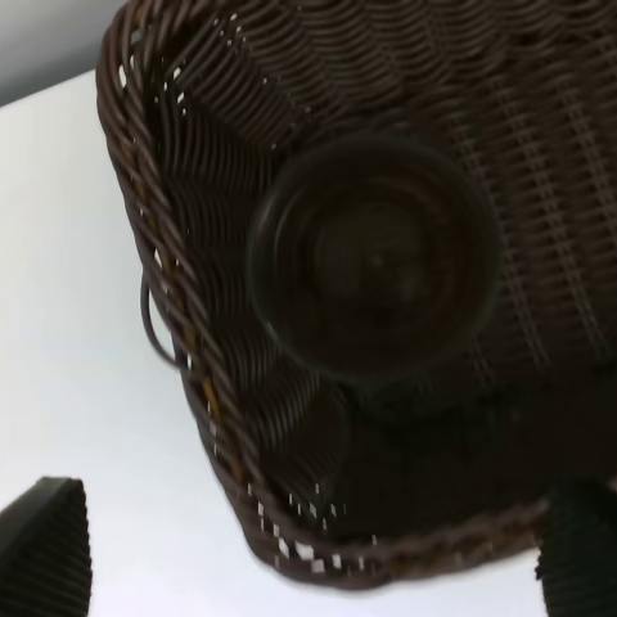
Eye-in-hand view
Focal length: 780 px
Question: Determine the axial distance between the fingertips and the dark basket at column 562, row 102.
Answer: 20.0cm

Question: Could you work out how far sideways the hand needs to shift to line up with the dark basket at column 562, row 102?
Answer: right 9.8cm

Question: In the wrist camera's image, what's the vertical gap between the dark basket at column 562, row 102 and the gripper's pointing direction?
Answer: up 3.3cm

